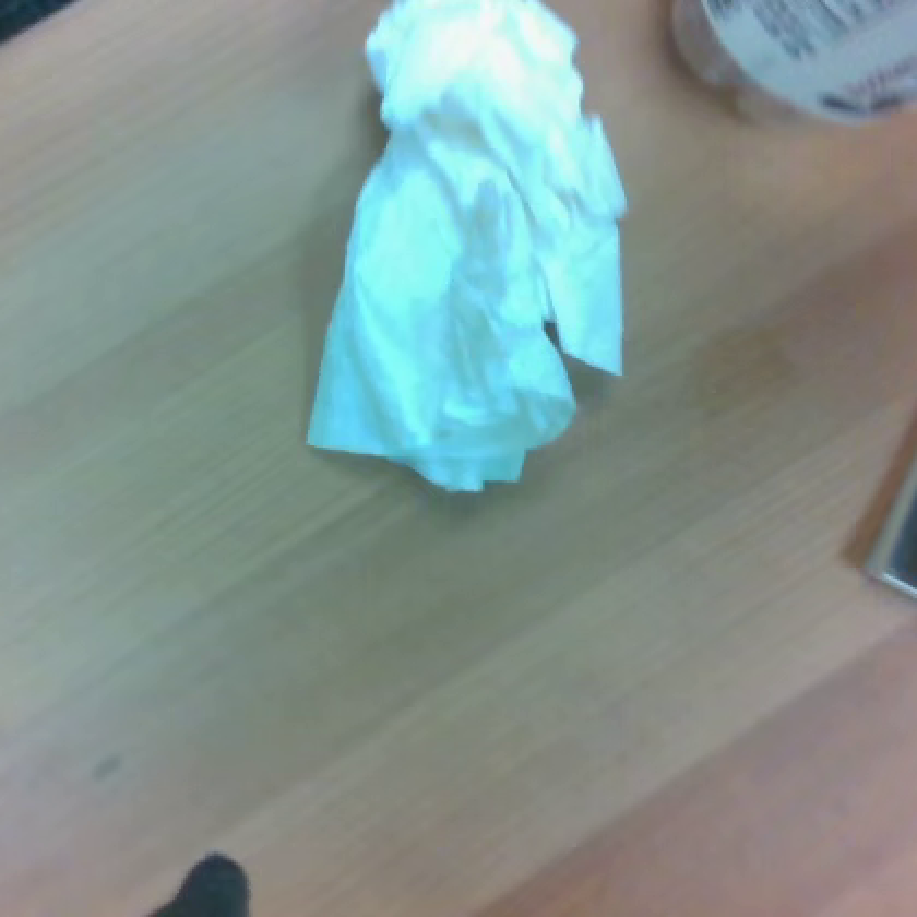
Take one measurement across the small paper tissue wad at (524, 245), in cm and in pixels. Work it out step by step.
Physical span ~ 6.0 cm
Edges: (356, 220), (617, 259)
Apparent span = sqrt((617 - 356)**2 + (259 - 220)**2) = 264 px
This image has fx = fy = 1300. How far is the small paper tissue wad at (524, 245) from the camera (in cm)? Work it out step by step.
Distance from the camera = focal length * physical span / apparent span = 1300 * 6.0 / 264 = 29.5 cm
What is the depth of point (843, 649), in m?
0.313
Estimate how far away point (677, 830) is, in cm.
30.5
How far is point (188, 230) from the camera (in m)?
0.309
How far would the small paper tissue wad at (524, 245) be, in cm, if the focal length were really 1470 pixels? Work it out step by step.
Distance from the camera = focal length * physical span / apparent span = 1470 * 6.0 / 264 = 33.4 cm
